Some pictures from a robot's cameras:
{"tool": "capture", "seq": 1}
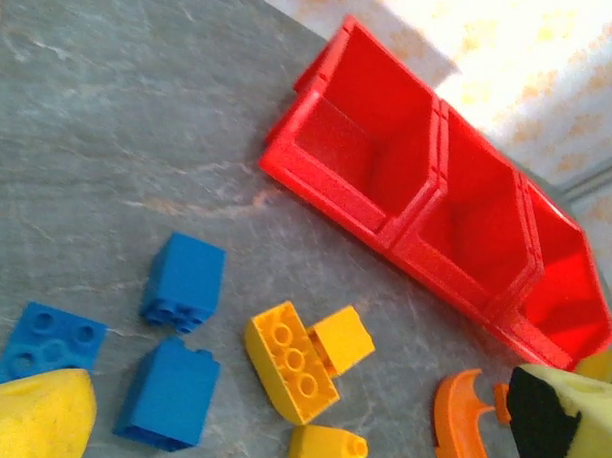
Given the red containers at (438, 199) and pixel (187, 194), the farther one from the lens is the red containers at (438, 199).
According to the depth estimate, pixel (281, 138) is 11.5 inches from the camera.
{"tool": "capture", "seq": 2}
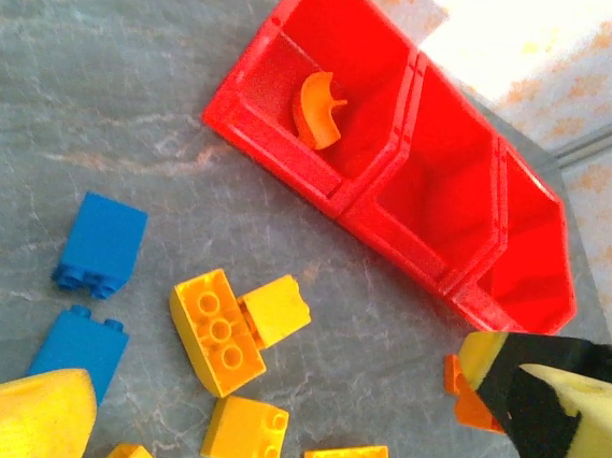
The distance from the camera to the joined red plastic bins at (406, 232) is 13.0 inches.
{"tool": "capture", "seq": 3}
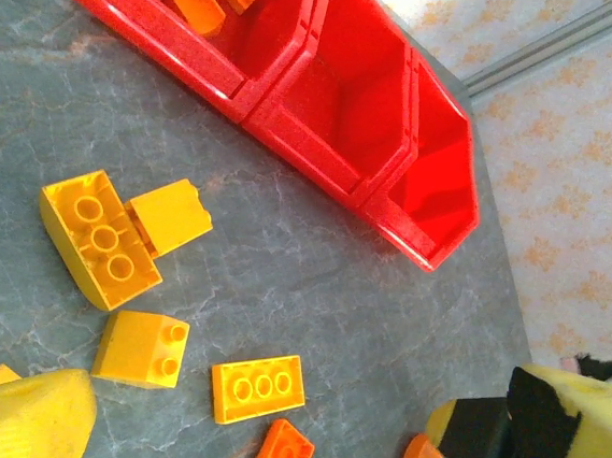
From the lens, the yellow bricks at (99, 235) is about 8.0 inches away.
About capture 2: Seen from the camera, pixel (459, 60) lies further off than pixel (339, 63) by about 8.3 inches.
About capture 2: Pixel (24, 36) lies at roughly 9.6 inches from the camera.
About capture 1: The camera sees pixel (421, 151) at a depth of 14.2 inches.
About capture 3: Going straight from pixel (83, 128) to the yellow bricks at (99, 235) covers 2.7 inches.
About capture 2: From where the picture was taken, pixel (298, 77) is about 15.2 inches away.
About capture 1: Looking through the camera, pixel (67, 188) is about 9.2 inches away.
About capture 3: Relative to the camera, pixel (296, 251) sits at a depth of 12.9 inches.
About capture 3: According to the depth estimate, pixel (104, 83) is 9.8 inches from the camera.
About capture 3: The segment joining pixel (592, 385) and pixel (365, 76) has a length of 15.5 inches.
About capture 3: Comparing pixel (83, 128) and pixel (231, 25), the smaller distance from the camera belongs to pixel (83, 128).
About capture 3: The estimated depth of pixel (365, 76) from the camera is 16.8 inches.
